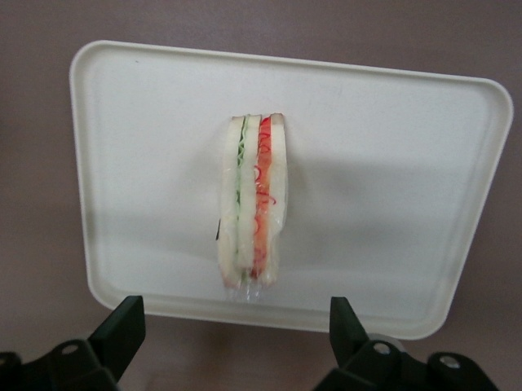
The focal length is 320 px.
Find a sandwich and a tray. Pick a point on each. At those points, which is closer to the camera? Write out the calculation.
Sandwich: pixel (253, 204), depth ≈ 22.2 cm
Tray: pixel (392, 163), depth ≈ 28.7 cm
Comparison: 22.2 < 28.7
Closer: sandwich
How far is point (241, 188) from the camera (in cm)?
22.4
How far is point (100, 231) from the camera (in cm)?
32.1
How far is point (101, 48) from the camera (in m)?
0.268
